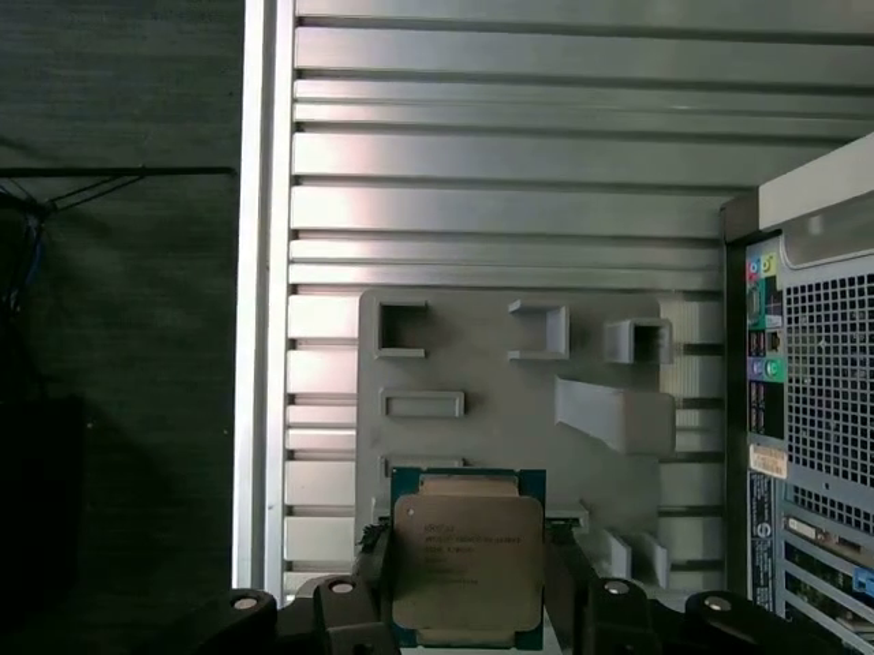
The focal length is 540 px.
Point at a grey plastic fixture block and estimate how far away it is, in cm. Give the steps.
Location: (635, 340)
Edges: (604, 341), (672, 341)
Apparent size = 672 - 604 = 68 px
Actual size ≈ 4.6 cm
Depth = focal length × actual size / apparent size = 540 × 4.6 / 68 = 36.5 cm
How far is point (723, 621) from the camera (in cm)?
10.0
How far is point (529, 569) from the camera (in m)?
0.151
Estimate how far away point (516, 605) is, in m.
0.151
